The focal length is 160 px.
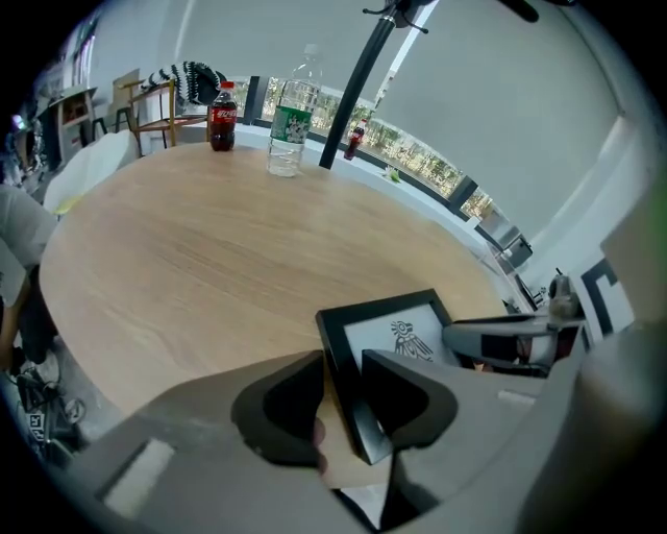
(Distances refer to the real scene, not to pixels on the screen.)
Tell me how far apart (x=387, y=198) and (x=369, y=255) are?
24.9 centimetres

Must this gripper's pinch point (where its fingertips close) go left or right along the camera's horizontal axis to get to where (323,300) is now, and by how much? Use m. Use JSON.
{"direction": "left", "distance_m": 0.019}

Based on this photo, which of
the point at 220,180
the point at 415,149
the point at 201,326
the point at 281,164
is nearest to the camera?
the point at 201,326

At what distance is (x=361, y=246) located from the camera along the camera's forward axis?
19.8 cm

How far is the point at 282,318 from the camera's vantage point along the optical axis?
0.111m

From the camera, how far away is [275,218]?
0.177 m

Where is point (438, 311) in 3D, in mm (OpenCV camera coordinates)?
(117, 48, 160)

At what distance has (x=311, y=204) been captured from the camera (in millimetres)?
221

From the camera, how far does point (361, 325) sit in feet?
0.393

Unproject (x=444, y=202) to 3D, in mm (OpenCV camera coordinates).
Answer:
(809, -505, 997)

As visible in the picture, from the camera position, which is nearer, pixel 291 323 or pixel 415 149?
pixel 291 323

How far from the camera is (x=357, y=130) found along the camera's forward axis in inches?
25.95

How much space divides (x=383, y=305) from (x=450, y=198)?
129.0 cm

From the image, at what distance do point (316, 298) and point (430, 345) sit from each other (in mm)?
119

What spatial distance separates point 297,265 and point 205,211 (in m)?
0.132

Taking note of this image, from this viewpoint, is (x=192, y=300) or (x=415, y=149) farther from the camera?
(x=415, y=149)

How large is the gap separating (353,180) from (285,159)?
0.627ft

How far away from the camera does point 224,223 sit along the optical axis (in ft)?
0.476

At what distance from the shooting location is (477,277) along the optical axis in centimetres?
29.8

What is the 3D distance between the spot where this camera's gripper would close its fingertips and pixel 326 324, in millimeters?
20

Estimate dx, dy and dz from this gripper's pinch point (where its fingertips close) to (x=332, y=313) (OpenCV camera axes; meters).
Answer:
(-0.011, -0.019, 0.010)

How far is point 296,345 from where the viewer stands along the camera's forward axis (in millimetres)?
102

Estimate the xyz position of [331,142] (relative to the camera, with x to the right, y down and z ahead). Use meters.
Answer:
(-0.016, -0.438, 0.453)

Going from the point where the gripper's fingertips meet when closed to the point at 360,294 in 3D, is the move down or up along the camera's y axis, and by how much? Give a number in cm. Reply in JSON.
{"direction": "up", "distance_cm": 2.9}

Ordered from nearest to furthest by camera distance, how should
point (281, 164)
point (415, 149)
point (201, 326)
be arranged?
1. point (201, 326)
2. point (281, 164)
3. point (415, 149)

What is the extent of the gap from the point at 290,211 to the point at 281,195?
42 millimetres
